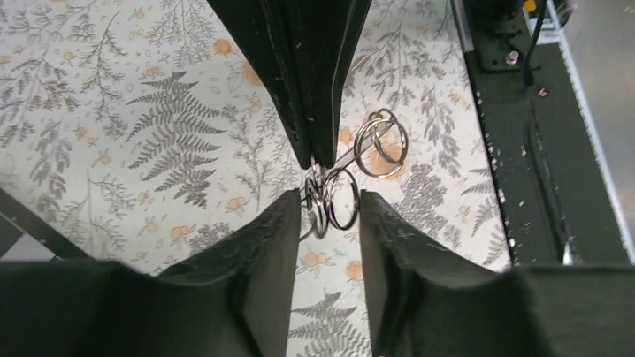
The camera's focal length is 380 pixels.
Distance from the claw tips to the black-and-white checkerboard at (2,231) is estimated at 0.352 m.
